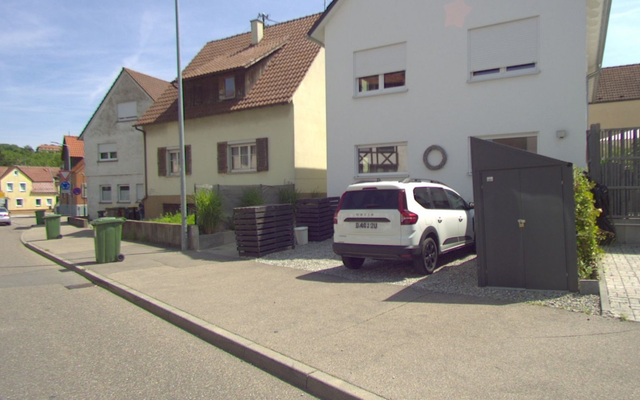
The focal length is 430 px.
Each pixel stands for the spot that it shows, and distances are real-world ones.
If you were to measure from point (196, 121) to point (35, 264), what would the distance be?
9.67 m

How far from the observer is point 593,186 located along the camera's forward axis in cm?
578

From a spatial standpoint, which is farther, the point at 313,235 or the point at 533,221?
the point at 313,235

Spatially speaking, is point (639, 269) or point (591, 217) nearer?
point (591, 217)

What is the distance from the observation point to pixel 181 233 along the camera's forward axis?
13.0 metres

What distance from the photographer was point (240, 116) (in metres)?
18.4

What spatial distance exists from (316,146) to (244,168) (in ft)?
11.0

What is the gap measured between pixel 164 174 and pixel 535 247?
18797mm

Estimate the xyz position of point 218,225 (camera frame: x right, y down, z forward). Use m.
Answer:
(-3.13, 0.77, 13.44)

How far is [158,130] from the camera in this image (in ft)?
70.0

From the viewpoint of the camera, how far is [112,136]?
3226 centimetres

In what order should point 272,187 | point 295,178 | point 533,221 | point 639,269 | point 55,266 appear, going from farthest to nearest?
point 295,178, point 272,187, point 55,266, point 639,269, point 533,221

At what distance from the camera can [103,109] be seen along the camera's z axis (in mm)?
32671

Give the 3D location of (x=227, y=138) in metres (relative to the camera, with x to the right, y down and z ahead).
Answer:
(-4.00, -2.61, 18.80)

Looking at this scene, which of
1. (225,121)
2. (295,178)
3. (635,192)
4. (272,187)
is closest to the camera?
(635,192)

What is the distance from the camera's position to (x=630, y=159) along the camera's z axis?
8237mm

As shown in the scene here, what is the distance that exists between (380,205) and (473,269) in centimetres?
218

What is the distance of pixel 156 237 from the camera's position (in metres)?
14.6

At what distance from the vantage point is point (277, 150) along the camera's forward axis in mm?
17338

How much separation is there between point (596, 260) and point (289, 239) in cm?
717

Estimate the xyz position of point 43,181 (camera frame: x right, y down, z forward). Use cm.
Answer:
(-4742, -312, 7597)

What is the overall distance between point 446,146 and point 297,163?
6.70 meters

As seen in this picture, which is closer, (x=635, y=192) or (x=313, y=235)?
(x=635, y=192)
